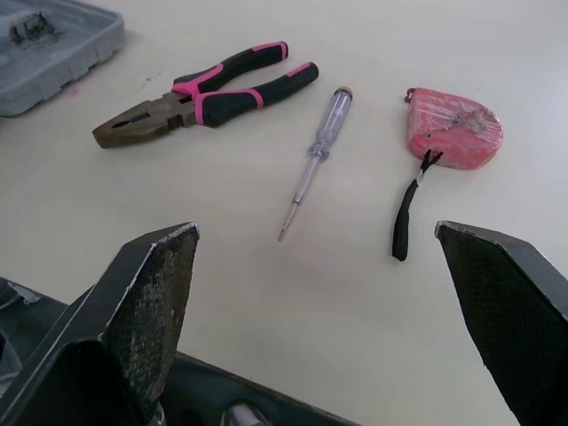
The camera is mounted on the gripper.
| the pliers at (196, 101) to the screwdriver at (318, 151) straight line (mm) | 83 |
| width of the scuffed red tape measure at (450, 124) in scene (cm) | 6 |
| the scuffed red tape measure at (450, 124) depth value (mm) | 221 |
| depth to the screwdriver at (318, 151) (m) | 0.21 |
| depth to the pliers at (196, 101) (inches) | 9 |
